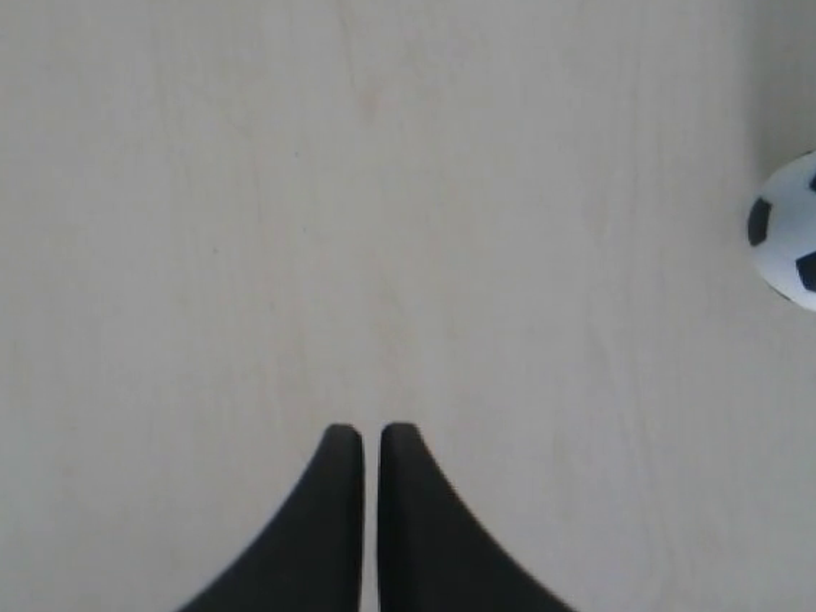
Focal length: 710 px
hand lateral shift for the ball = Right 87 mm.
the ball forward offset from the jaw tips along the approach axis = 37 mm.
Cam view up-or-down from the gripper's centerline for the ball = Up.
